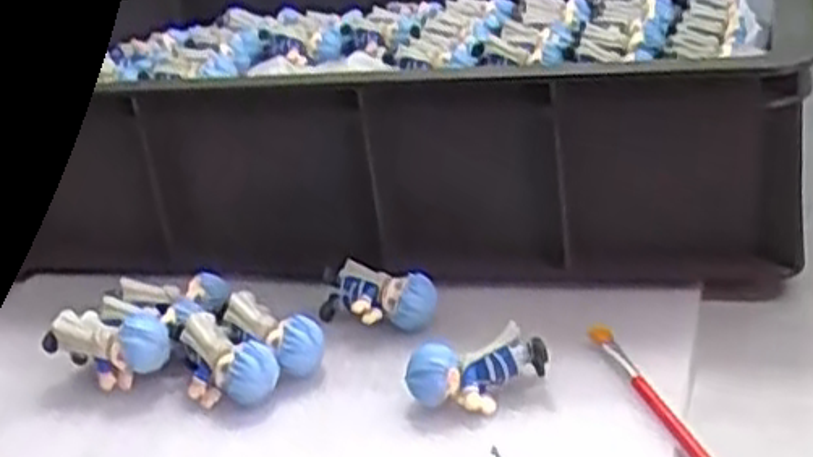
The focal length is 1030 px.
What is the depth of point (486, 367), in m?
0.446
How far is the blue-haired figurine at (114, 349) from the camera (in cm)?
50.7
